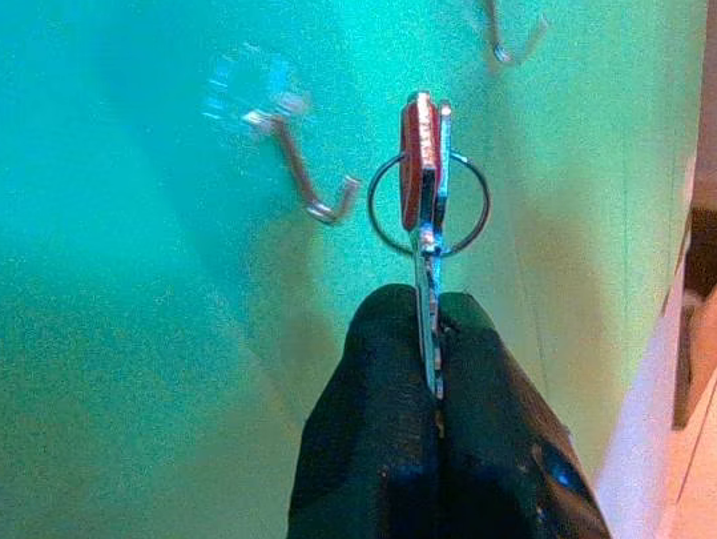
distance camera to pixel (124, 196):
8.6 centimetres
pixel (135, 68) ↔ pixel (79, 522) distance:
7.5 centimetres
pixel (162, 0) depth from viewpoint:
8.4 centimetres
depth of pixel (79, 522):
9.1 centimetres
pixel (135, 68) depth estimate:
8.3 centimetres
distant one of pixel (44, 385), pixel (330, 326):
Pixel (330, 326)
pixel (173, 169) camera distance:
9.1 centimetres
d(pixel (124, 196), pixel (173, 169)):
0.9 centimetres
